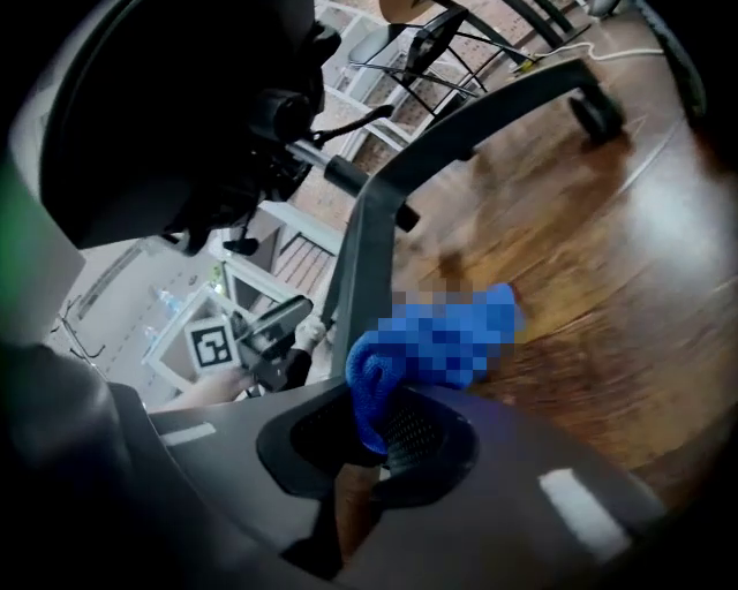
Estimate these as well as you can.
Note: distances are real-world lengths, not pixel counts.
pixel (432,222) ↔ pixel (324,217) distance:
118.8 inches
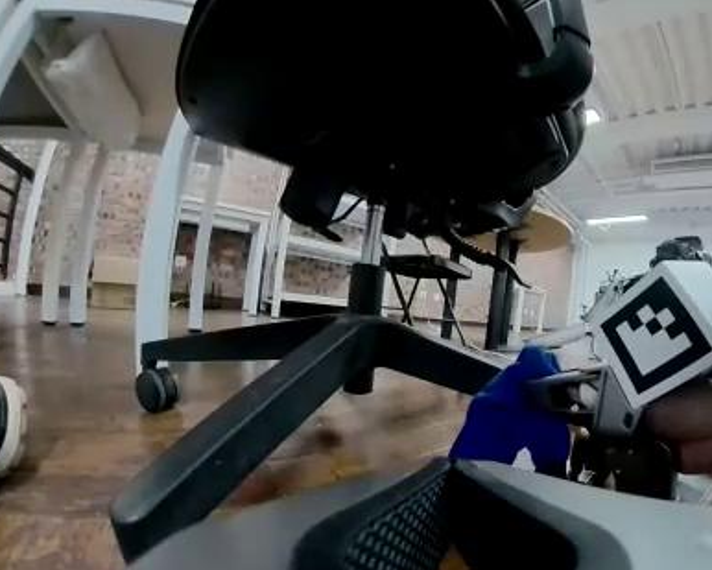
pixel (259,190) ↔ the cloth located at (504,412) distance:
112.0 inches
